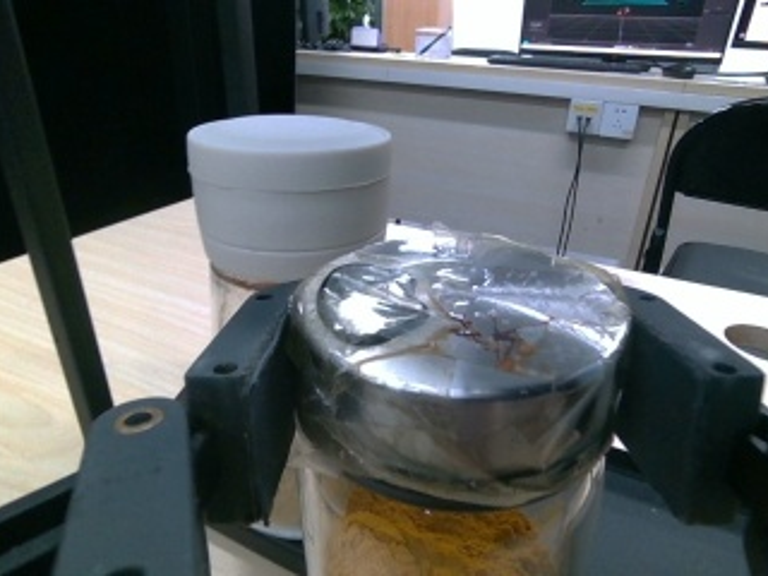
The plastic-wrapped metal lid near (459, 330) is approximately 5 cm in width.
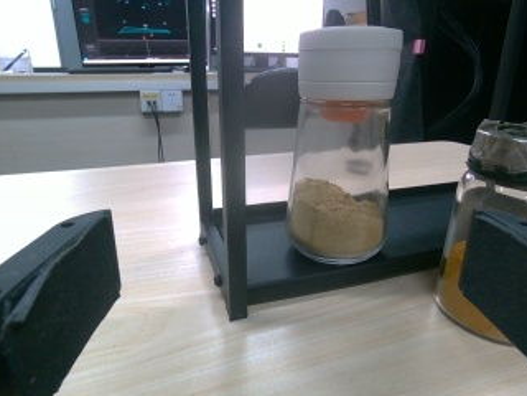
The white lid near (349, 53) is approximately 4 cm in width.
